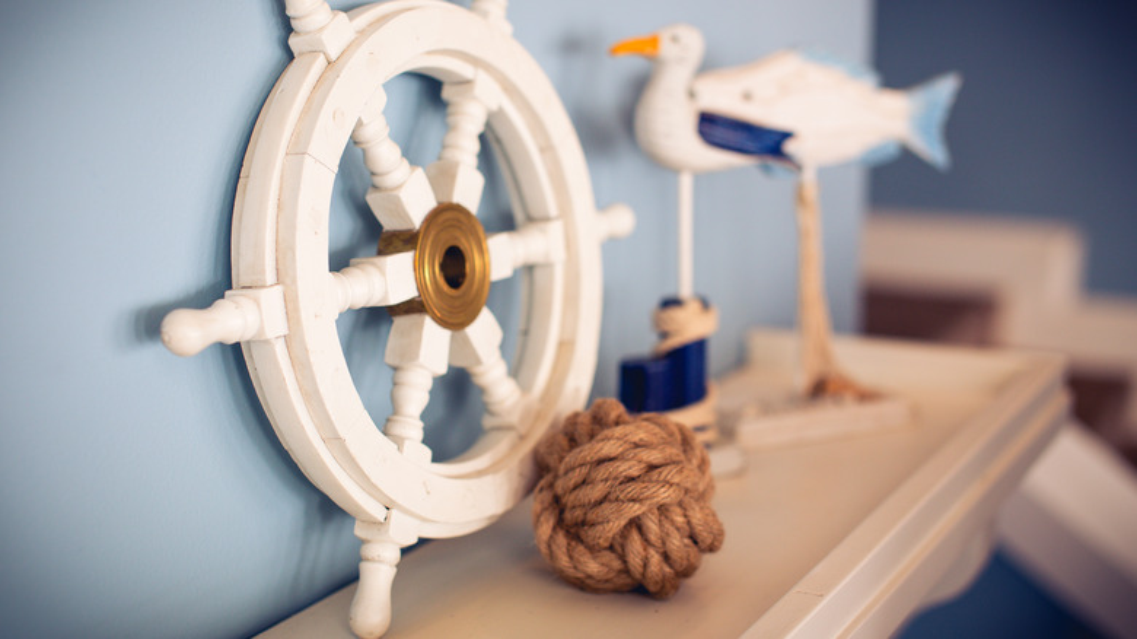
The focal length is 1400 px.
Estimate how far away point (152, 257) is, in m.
0.66
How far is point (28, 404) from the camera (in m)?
0.63
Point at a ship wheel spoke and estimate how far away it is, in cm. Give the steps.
Position in the image: (414, 378)
Opposite edges: (405, 455), (420, 312)
Apparent size = √((420 − 405)² + (455 − 312)²) = 144 px
True size ≈ 7.5 cm
Depth = focal length × true size / apparent size = 1400 × 7.5 / 144 = 72.9 cm
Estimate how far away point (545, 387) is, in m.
0.83
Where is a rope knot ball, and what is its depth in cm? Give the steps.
Position in the image: (624, 501)
Opposite edges: (564, 422), (681, 579)
Apparent size = √((681 − 564)² + (579 − 422)²) = 196 px
True size ≈ 10.1 cm
Depth = focal length × true size / apparent size = 1400 × 10.1 / 196 = 72.1 cm
